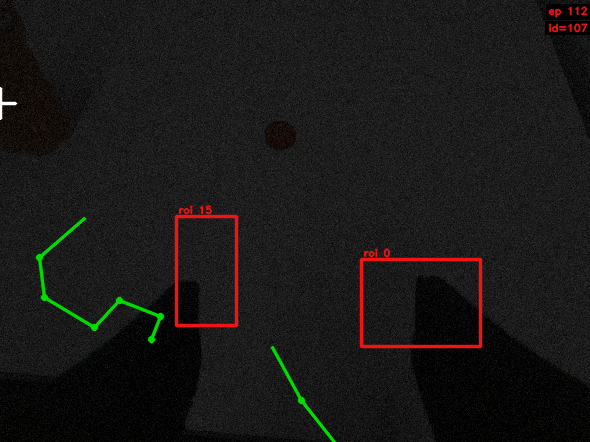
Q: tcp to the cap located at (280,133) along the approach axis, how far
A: 0.344 meters.
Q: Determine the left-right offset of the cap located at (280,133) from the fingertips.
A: Left 0.021 meters.
